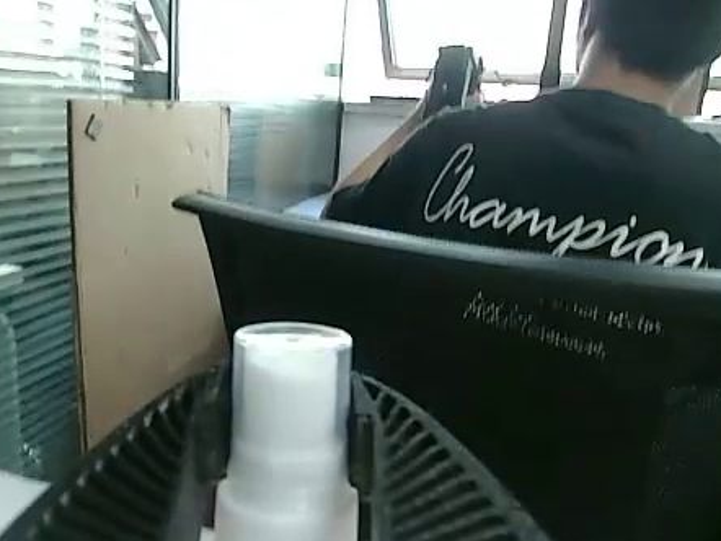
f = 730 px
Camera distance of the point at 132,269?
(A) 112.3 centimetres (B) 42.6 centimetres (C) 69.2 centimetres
A
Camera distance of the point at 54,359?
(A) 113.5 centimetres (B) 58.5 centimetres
A
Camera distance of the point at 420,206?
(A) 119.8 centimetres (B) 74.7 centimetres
B
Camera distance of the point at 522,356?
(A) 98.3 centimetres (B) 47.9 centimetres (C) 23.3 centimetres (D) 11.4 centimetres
B
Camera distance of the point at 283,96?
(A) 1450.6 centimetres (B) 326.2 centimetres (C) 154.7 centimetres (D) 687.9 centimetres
C
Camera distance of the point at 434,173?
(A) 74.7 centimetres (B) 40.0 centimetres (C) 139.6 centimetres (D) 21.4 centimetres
A
